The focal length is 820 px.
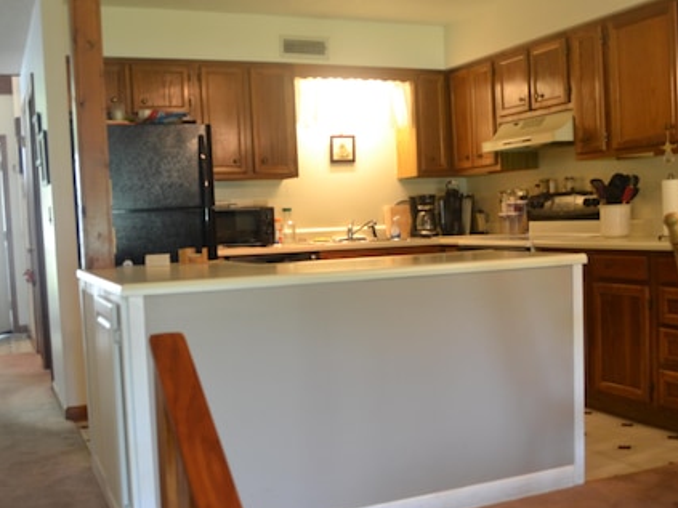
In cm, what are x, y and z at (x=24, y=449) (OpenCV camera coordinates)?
(-155, 96, 400)

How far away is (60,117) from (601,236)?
3083 mm

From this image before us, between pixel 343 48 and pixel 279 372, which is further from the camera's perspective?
pixel 343 48

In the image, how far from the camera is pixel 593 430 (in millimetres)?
3943

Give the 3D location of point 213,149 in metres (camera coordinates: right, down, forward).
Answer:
(-0.82, -0.69, 5.41)

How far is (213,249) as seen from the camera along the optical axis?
4.16 meters

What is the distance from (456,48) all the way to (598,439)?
3.22 m

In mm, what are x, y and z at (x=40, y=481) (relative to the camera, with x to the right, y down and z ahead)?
(-1273, 972, 3463)

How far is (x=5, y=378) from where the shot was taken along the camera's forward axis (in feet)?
19.7

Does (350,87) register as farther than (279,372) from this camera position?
Yes

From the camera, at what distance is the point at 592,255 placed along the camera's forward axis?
4300 mm

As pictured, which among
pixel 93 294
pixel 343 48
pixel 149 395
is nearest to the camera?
pixel 149 395

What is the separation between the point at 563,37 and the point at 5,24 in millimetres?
3442

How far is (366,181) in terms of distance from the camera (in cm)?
615

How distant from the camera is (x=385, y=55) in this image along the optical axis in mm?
5907

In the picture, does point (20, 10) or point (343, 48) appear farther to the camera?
point (343, 48)

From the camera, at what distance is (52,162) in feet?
14.8

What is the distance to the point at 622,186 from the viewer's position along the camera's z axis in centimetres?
462

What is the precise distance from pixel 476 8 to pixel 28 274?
4.63 m

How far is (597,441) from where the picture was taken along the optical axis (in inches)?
147

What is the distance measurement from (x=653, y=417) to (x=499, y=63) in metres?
2.61

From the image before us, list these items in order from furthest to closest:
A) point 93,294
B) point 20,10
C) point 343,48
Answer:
point 343,48
point 20,10
point 93,294

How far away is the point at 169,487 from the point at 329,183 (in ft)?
16.0
